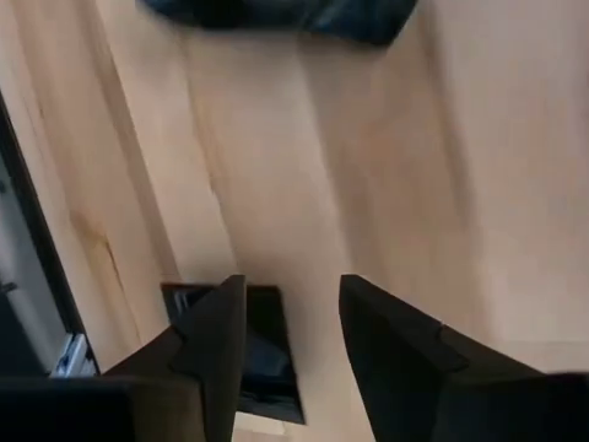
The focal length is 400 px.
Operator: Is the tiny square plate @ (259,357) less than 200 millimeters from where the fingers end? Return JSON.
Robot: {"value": true}
